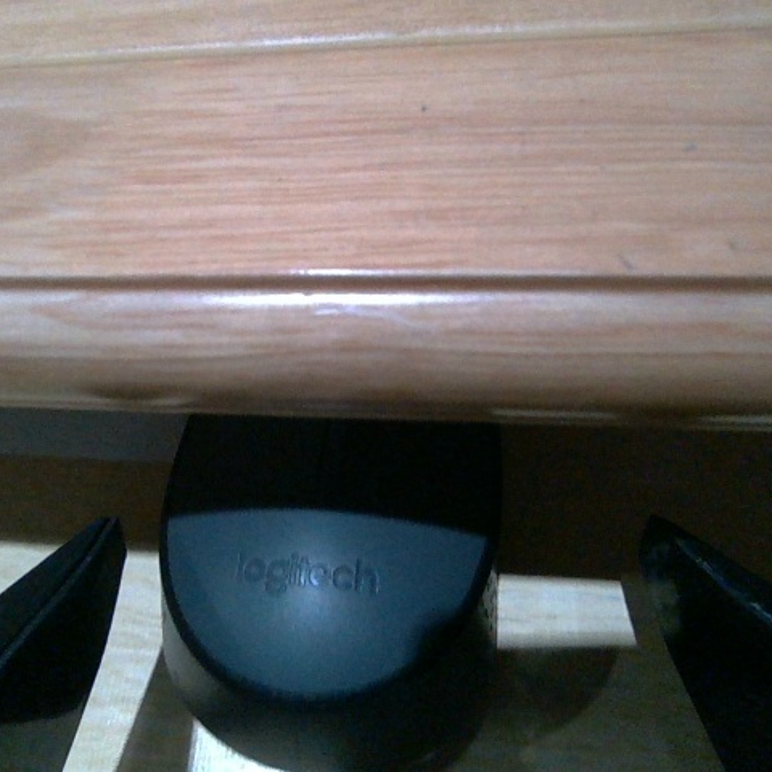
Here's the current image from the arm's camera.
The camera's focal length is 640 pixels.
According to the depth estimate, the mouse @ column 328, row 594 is 9 centimetres from the camera.
